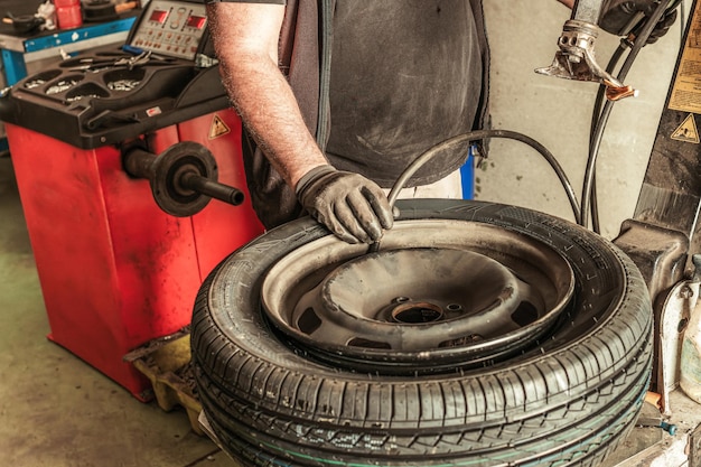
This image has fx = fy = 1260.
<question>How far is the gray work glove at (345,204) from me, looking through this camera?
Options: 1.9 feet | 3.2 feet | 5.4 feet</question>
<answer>5.4 feet</answer>
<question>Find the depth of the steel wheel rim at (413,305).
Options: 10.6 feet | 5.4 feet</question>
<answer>5.4 feet</answer>
